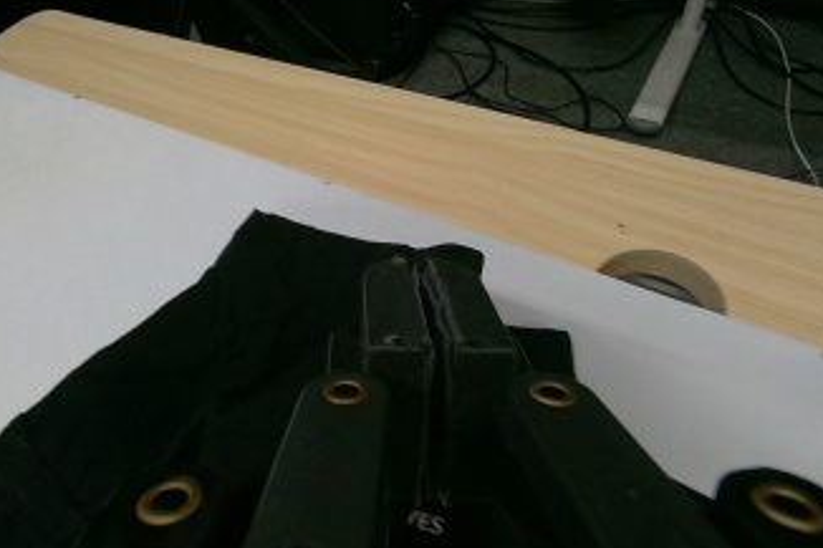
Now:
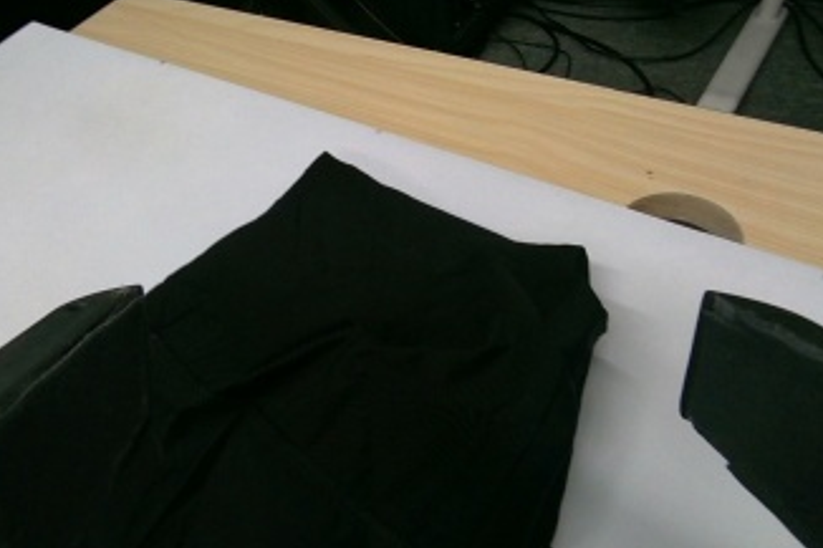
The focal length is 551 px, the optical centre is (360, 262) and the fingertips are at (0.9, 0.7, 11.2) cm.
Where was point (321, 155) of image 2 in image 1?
[253, 213]
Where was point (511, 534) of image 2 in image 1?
out of view
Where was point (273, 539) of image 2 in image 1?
out of view
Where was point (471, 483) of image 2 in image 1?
out of view
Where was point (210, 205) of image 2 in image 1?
[134, 274]
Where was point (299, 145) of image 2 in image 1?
[235, 198]
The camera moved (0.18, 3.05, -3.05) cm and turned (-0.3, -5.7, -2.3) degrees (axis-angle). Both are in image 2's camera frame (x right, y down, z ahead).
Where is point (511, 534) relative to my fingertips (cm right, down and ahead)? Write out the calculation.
In image 1: out of view, so can't triangulate
Depth by eye ≈ 15.1 cm
Right of the camera = (x - centre x) × depth / focal length = (511 - 360) × 15.1 / 551 = 4.1 cm
Down from the camera = (y - centre y) × depth / focal length = (534 - 262) × 15.1 / 551 = 7.5 cm
From the fingertips = (right, down, depth) - fingertips = (4.1, 7.5, 15.1) - (0.9, 0.7, 11.2) = (3.2, 6.8, 3.9) cm
Between the fingers? no
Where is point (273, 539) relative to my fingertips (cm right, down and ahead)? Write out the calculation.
In image 1: out of view, so can't triangulate
Depth by eye ≈ 16.9 cm
Right of the camera = (x - centre x) × depth / focal length = (273 - 360) × 16.9 / 551 = -2.7 cm
Down from the camera = (y - centre y) × depth / focal length = (539 - 262) × 16.9 / 551 = 8.5 cm
From the fingertips = (right, down, depth) - fingertips = (-2.7, 8.5, 16.9) - (0.9, 0.7, 11.2) = (-3.6, 7.8, 5.7) cm
Between the fingers? no
